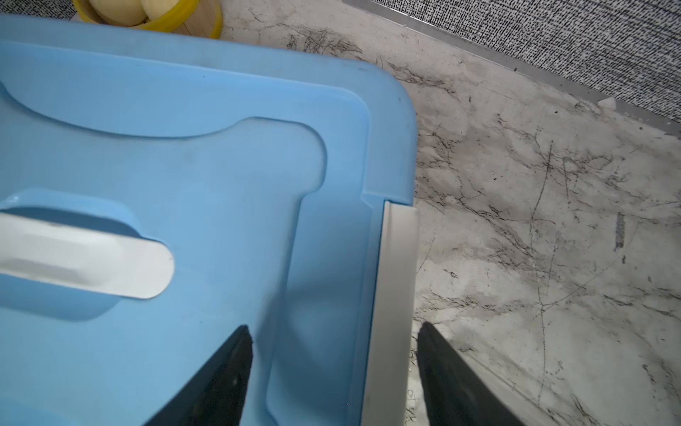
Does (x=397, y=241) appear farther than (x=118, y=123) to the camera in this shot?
No

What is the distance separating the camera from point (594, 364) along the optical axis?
0.833ft

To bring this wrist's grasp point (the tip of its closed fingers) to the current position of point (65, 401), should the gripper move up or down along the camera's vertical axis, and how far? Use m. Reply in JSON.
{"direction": "down", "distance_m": 0.027}

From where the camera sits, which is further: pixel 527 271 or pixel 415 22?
pixel 415 22

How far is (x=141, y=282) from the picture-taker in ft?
0.35

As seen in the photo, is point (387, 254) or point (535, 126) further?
point (535, 126)

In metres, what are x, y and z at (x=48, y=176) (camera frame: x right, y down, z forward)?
(-0.144, -0.013, 0.121)

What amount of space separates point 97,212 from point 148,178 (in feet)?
0.09

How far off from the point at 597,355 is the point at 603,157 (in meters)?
0.22

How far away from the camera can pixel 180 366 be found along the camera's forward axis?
102 mm

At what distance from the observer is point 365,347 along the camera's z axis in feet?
0.32

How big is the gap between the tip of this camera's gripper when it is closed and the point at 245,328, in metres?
0.03

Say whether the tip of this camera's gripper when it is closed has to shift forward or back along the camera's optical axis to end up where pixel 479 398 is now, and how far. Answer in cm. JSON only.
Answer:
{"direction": "back", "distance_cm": 3.4}

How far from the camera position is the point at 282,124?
0.408ft

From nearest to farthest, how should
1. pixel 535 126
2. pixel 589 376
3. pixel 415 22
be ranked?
pixel 589 376 → pixel 535 126 → pixel 415 22

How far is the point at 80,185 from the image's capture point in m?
0.12

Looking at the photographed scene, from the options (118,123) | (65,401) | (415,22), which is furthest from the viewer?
(415,22)

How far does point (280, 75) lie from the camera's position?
0.409 feet

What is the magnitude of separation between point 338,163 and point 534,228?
0.976ft

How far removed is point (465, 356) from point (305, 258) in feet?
0.84

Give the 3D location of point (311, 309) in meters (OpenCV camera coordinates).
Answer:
(-0.008, 0.043, 0.103)

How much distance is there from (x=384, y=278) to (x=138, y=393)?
4.46 inches

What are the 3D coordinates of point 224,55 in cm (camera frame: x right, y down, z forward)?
(-5.8, -7.6, 13.0)

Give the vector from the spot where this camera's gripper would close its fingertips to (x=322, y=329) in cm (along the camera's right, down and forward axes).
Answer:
(-0.2, 0.0, 0.7)

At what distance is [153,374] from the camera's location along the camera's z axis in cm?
10.2

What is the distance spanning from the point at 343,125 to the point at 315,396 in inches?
4.53

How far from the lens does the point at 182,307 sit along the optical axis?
0.350ft
